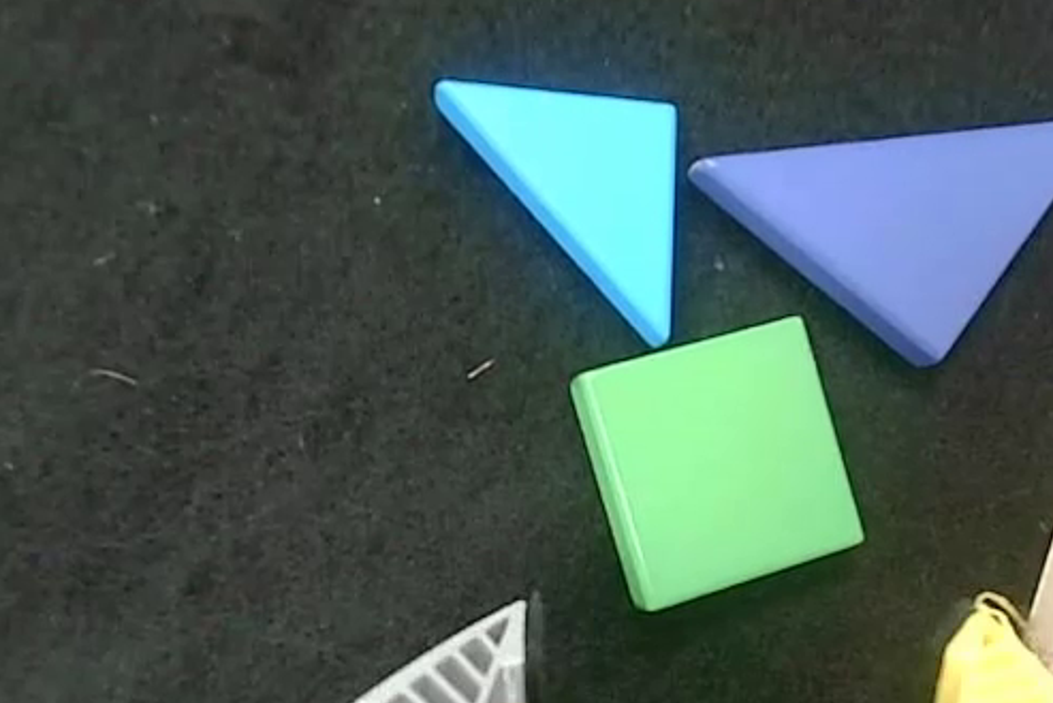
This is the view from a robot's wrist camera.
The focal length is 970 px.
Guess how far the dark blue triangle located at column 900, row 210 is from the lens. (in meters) The camera sees the dark blue triangle located at column 900, row 210 at a depth of 0.144 meters.
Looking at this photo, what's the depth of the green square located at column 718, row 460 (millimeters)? Seen from the camera, the green square located at column 718, row 460 lies at a depth of 139 millimeters.
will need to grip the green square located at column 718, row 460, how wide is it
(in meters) A grasp on the green square located at column 718, row 460 requires a jaw opening of about 0.035 meters.
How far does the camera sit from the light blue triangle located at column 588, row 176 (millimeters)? The estimated depth of the light blue triangle located at column 588, row 176 from the camera is 136 millimeters.
